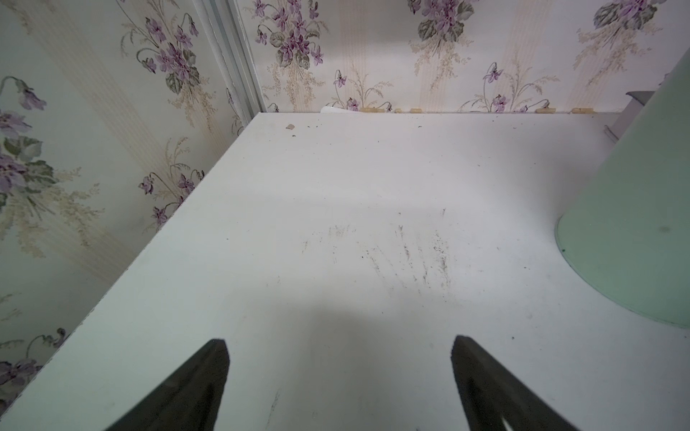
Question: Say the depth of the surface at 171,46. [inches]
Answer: 12.6 in

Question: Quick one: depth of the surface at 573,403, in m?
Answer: 0.137 m

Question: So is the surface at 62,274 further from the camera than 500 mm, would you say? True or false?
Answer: false

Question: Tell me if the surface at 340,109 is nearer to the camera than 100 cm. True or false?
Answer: true

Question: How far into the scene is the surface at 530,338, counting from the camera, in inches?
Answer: 6.3 in

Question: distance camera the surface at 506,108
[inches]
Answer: 14.9 in

